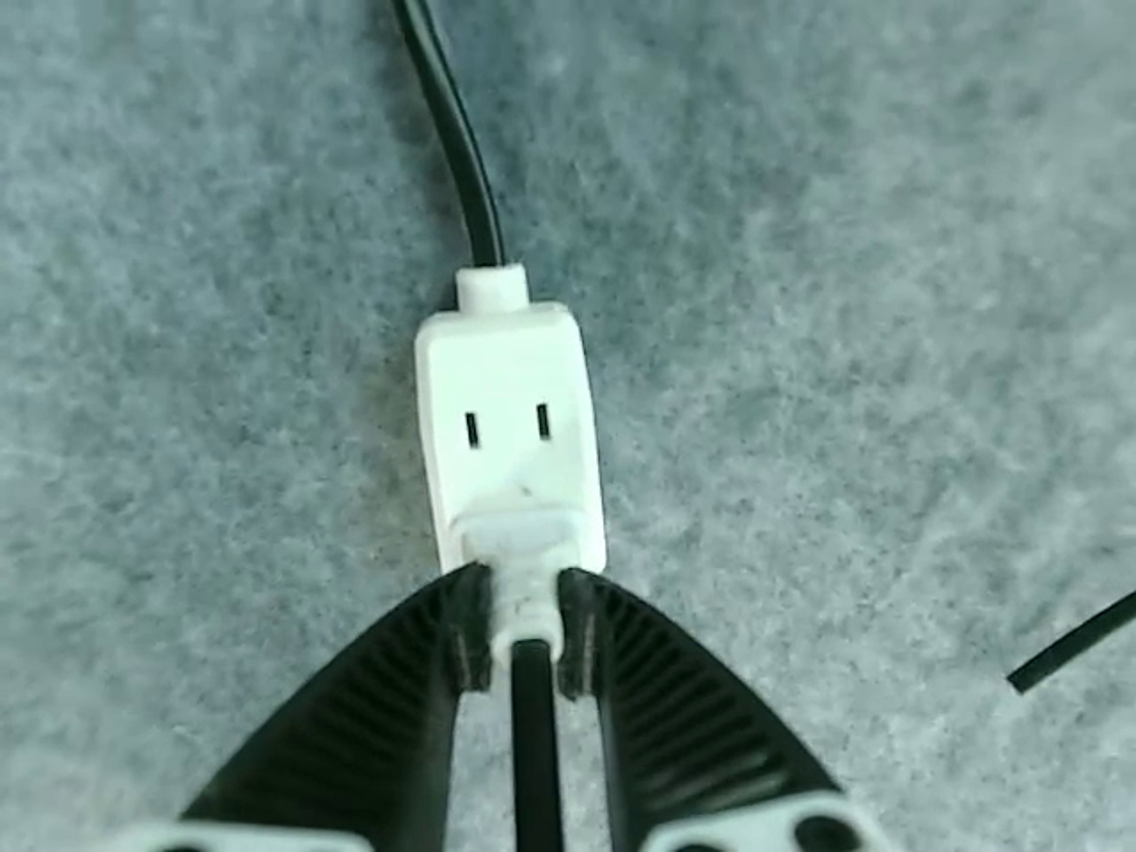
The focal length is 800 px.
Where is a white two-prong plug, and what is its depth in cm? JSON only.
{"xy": [506, 421], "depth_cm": 11.9}
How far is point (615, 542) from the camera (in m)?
0.135
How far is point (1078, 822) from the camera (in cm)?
15.9
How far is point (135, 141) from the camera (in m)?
0.111
